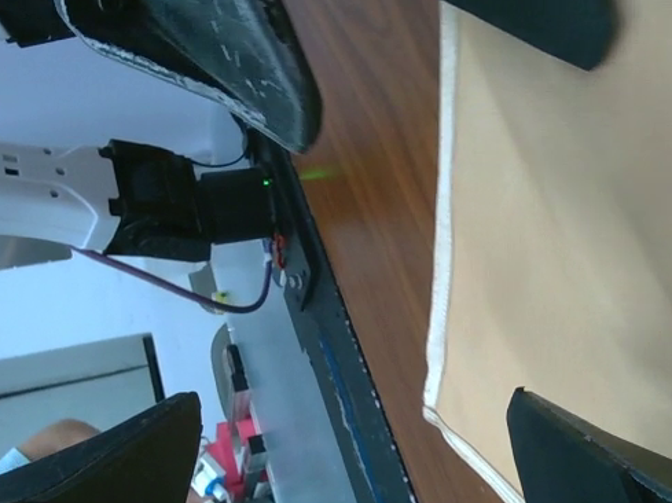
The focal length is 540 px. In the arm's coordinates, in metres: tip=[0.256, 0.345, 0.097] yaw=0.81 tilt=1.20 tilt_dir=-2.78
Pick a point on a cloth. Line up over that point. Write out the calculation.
Cloth: pixel (612, 271)
Where the gripper would land: (586, 344)
Gap right in the image ≈ 0.004 m
Gap up in the image ≈ 0.027 m
Image right, in the arm's axes = (cos(yaw), sin(yaw)) = (cos(0.81), sin(0.81)) = (0.689, 0.724)
Image up, in the arm's axes = (-sin(yaw), cos(yaw)) = (-0.724, 0.689)
Move = gap right · image right + gap up · image up = 0.004 · (0.689, 0.724) + 0.027 · (-0.724, 0.689) = (-0.017, 0.021) m
New position = tip + move = (0.256, 0.345) + (-0.017, 0.021) = (0.239, 0.366) m
Length of the move = √((-0.017)² + 0.021²) = 0.027 m
Already lined up (within 0.02 m)? 0.027 ≥ 0.02, so no
